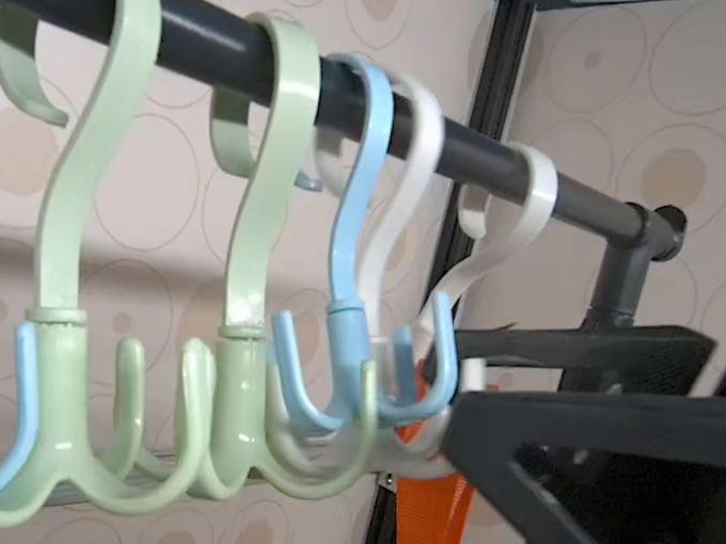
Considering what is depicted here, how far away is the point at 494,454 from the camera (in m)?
0.16

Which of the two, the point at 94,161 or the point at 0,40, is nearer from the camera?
the point at 94,161

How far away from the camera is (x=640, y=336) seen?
0.745ft

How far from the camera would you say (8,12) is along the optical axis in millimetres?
147

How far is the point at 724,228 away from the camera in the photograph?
756 mm

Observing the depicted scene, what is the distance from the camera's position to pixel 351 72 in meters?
0.18

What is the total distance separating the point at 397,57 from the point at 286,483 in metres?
0.67

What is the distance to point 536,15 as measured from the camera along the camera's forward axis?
90.9 centimetres

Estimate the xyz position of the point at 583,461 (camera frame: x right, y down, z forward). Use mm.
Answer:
(54, 46, 193)

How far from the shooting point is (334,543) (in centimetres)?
87.5

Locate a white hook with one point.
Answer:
(420,333)

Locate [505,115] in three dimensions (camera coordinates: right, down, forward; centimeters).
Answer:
(15.2, -16.4, 90.2)

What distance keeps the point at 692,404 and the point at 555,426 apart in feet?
0.09

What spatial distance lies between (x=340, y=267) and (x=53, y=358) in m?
0.08

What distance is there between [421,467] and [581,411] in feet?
0.17

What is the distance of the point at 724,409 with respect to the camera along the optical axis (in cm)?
16.1
